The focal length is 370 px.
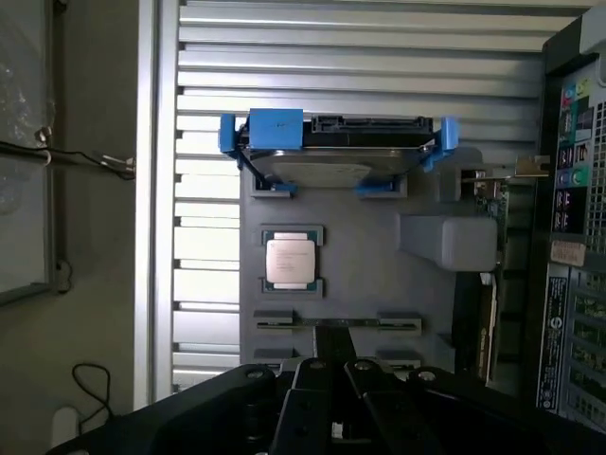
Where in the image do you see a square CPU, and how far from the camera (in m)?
(291, 262), 0.323 m

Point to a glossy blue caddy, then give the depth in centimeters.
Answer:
(275, 123), 18.0 centimeters

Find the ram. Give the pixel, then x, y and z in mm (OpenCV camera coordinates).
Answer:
[305, 323], at (3, 82, 335)

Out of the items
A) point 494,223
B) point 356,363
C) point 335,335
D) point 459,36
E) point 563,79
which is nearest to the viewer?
point 356,363

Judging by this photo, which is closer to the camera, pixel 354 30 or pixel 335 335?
pixel 335 335

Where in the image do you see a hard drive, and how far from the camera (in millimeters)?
[332, 143], 185 millimeters

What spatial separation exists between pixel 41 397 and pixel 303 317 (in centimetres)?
136.0

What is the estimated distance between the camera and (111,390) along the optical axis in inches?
48.60

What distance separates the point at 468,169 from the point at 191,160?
0.787 feet

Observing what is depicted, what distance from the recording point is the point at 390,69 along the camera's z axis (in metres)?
0.337

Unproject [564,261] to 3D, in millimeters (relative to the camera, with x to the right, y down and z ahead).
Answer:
(213, 24, 299)

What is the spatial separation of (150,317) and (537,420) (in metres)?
0.337

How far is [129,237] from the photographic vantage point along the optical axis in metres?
1.201

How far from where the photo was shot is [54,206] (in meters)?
1.157

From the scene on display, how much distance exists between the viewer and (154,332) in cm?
35.5

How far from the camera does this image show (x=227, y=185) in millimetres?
345

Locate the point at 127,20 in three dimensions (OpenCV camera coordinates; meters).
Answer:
(-0.553, -0.668, 1.165)

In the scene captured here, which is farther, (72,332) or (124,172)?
(72,332)

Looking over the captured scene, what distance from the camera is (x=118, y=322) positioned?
1220 mm

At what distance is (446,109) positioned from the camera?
13.23 inches

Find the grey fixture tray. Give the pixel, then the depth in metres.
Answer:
(364, 283), 0.335 metres
